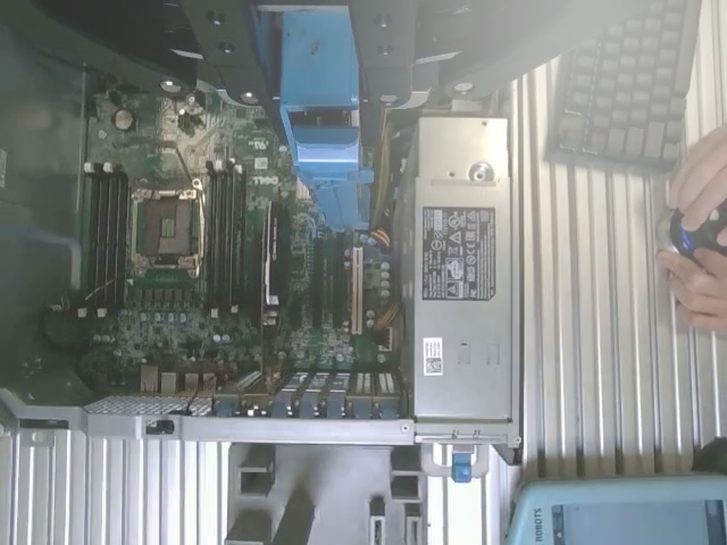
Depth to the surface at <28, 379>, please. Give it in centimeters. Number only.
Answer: 36.5
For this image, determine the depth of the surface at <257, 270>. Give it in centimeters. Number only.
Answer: 45.4
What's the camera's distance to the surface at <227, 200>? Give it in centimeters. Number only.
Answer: 45.7
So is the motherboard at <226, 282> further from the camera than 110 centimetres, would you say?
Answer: nope
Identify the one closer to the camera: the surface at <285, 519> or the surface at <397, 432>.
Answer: surface at <397, 432>
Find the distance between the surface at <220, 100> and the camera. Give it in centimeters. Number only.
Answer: 46.8
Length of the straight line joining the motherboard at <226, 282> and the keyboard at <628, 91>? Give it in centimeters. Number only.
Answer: 45.1
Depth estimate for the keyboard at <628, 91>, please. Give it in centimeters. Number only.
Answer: 45.0
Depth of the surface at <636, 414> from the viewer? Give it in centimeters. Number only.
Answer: 46.7
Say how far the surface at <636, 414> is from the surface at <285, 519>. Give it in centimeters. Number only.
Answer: 37.7
